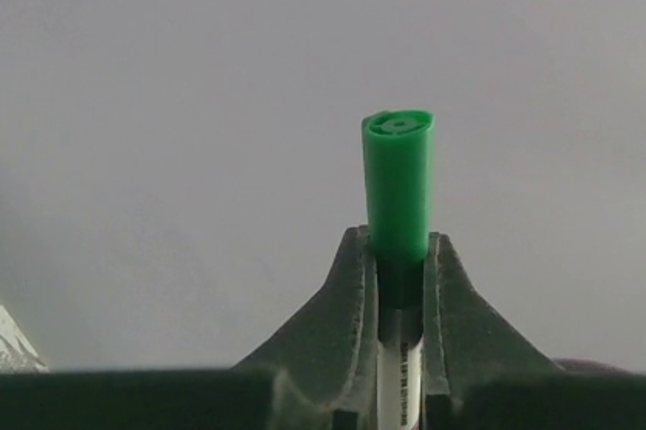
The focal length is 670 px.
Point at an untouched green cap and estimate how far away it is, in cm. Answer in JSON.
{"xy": [397, 130], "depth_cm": 11.0}
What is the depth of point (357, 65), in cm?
81.8
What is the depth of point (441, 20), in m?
0.816
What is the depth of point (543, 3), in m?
0.814
